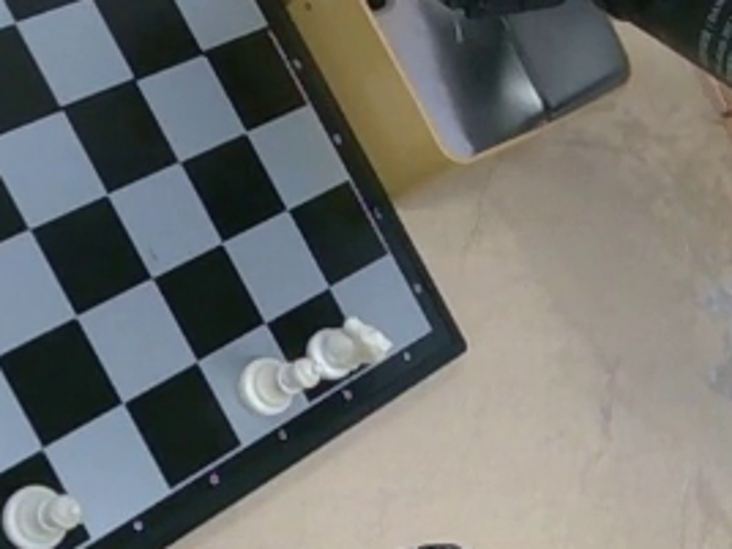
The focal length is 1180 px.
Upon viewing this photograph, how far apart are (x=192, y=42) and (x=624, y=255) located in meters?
0.226

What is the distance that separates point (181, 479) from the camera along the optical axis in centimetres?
37.2

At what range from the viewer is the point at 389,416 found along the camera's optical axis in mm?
447

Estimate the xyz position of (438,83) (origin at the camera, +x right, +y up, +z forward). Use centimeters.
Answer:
(2.7, 7.8, 50.2)

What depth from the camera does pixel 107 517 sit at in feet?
1.158

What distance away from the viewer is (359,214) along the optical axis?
44.5 centimetres

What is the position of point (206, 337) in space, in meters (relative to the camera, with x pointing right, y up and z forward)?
(-0.055, -0.021, 0.392)

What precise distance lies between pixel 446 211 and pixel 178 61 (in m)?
0.133

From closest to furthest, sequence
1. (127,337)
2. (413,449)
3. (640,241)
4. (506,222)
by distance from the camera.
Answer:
1. (127,337)
2. (413,449)
3. (506,222)
4. (640,241)

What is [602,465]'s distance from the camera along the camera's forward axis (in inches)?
19.83

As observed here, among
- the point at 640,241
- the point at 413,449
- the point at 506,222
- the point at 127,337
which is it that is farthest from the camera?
the point at 640,241

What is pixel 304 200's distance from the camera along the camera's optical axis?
17.02 inches

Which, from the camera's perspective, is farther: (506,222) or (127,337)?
(506,222)

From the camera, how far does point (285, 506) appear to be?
41.1cm

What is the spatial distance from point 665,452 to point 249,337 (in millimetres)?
216

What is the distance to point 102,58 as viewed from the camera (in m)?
0.399

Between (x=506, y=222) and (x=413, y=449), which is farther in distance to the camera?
(x=506, y=222)

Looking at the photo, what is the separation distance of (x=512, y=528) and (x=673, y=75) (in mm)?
250

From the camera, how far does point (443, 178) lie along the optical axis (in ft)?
1.483

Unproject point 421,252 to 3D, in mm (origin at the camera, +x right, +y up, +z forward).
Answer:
(20, 8, 480)

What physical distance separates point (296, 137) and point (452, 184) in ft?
0.283

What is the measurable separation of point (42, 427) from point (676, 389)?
0.303m
